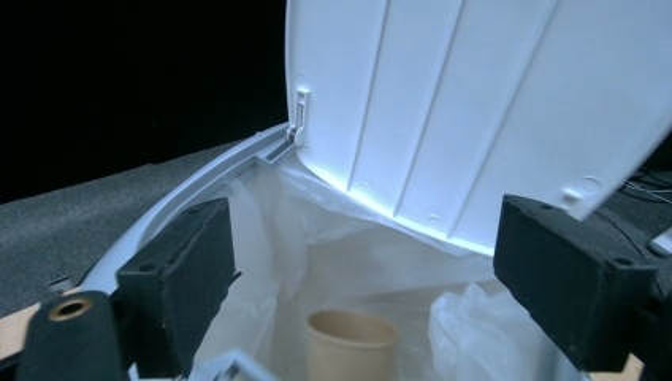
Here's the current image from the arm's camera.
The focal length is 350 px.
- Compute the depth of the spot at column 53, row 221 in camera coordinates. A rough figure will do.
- roughly 125 cm
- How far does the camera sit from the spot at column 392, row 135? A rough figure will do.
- roughly 19 cm
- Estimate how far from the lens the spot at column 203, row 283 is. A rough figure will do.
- roughly 8 cm
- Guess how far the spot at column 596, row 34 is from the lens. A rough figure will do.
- roughly 13 cm
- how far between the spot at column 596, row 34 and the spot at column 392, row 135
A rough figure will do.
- roughly 9 cm
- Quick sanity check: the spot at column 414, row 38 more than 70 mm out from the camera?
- yes
